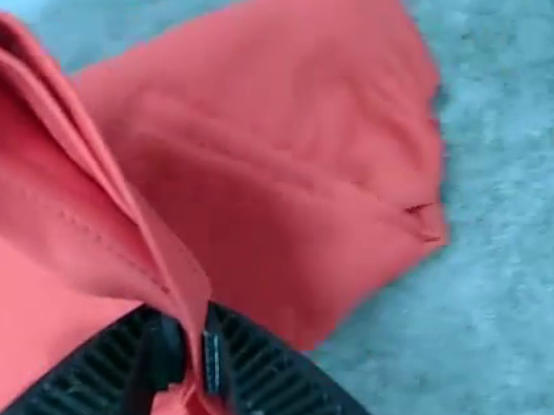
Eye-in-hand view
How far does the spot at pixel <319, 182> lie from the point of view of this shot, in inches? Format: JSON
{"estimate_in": 8.0}
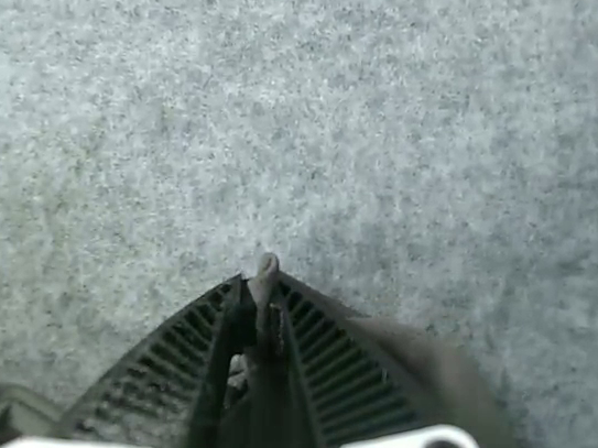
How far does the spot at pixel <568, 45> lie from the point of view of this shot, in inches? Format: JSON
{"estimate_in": 5.3}
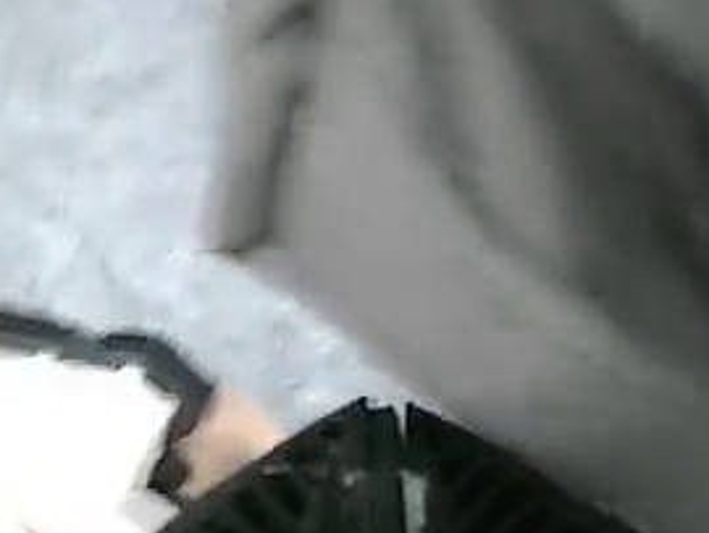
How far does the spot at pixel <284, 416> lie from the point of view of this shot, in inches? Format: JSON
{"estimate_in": 7.1}
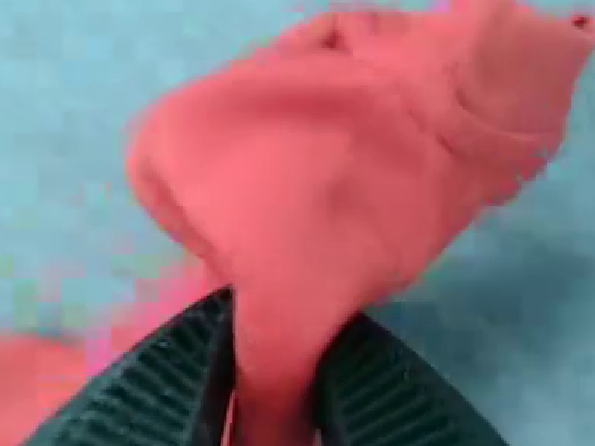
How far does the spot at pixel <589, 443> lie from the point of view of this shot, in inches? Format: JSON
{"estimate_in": 8.5}
